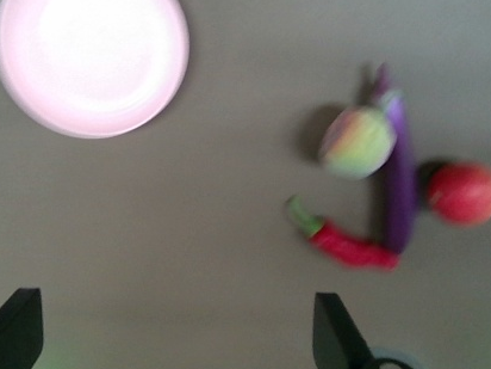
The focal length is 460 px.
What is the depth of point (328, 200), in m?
0.601
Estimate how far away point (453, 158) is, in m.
0.595
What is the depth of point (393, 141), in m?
0.540
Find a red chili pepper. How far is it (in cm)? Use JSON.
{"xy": [355, 252], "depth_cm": 58.7}
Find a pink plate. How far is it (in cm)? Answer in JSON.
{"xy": [91, 30], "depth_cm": 50.4}
